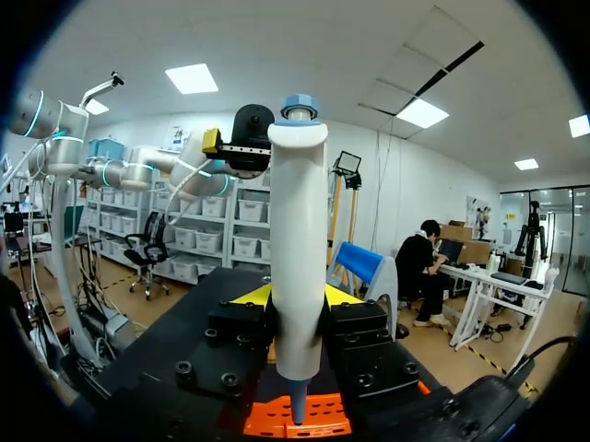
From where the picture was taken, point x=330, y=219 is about 2.2 m away.
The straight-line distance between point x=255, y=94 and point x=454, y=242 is 3.1 m.
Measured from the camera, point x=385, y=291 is 0.4 m away.
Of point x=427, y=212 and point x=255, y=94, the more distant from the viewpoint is point x=427, y=212.
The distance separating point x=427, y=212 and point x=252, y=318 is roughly 3.7 m.
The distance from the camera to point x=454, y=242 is 1.7 m.
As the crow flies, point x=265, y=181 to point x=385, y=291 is 2.2 m.
